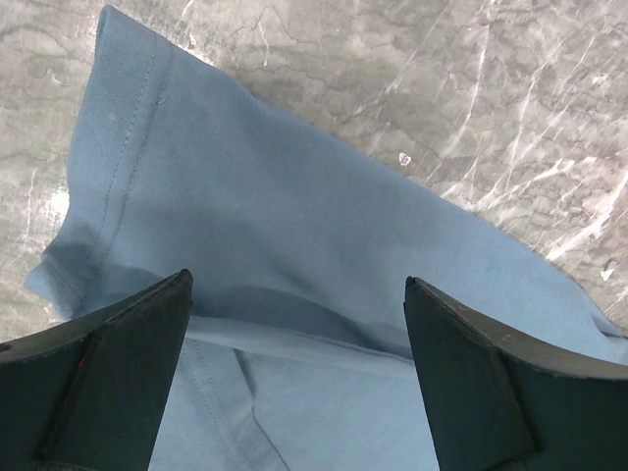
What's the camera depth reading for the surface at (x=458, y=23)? about 18.2 centimeters
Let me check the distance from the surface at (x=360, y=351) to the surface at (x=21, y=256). about 18.1 centimeters
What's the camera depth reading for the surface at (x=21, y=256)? about 17.4 centimeters
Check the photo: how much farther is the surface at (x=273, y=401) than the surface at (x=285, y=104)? about 5.5 centimeters
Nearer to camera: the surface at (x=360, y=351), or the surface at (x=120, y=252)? the surface at (x=120, y=252)
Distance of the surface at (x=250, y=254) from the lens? about 19.2 centimeters
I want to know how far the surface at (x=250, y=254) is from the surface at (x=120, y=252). about 5.9 centimeters
